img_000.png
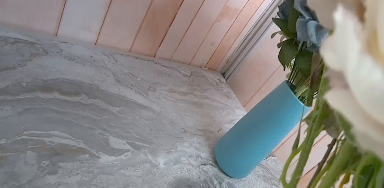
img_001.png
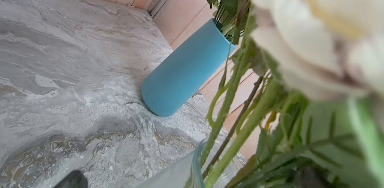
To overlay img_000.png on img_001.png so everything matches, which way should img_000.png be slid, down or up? Up.
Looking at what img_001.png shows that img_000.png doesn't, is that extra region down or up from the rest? Down.
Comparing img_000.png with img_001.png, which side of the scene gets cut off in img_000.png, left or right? Right.
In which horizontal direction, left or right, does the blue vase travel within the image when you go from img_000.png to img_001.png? Left.
